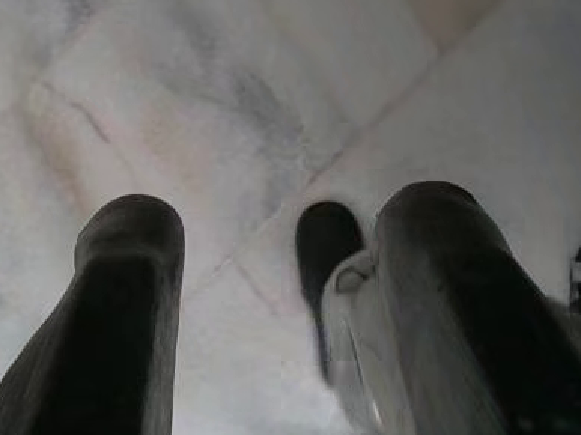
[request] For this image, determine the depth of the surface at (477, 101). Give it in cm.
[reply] That's 60.3 cm.
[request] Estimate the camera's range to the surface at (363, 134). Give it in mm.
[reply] Estimated at 600 mm.
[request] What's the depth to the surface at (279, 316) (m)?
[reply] Looks like 0.608 m.
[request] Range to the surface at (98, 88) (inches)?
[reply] About 23.1 in from the camera.
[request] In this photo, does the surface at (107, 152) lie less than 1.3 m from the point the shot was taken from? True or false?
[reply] True.
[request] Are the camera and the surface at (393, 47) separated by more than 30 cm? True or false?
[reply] True.
